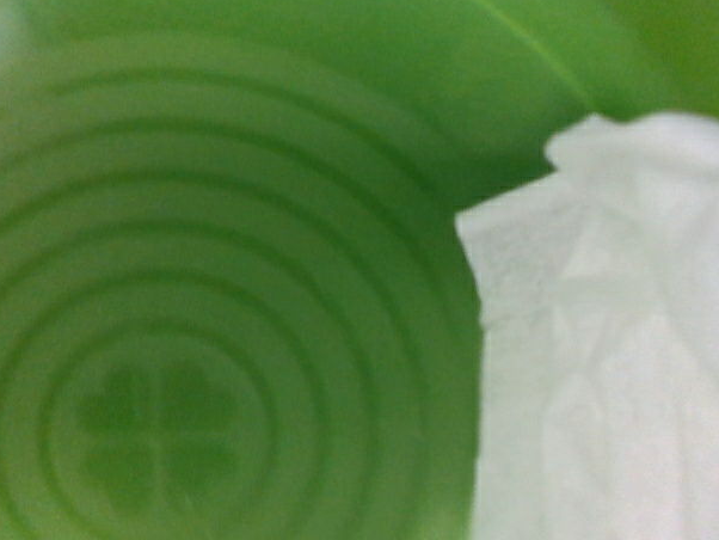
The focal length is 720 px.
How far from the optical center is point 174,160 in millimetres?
104

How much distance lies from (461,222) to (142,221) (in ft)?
0.149

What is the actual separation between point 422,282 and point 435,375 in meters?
0.014

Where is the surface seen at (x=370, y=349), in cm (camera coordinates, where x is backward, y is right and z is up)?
(-10.4, 0.2, -1.1)

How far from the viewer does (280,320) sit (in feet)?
0.342

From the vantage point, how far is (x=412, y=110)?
0.340 feet

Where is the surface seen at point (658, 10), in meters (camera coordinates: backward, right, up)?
(-0.103, 0.042, 0.036)

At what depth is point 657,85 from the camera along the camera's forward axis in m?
0.103

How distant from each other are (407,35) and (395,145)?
0.016 meters

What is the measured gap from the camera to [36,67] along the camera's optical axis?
10.4cm

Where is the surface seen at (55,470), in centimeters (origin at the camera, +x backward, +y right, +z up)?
(-10.5, -4.4, -2.9)

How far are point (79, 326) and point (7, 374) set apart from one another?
12mm

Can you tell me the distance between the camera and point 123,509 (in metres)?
0.105

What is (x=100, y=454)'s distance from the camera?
0.344 feet

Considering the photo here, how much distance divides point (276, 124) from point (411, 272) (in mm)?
29

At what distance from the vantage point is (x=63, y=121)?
0.104m

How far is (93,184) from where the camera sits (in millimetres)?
104

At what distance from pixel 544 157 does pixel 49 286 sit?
73 millimetres
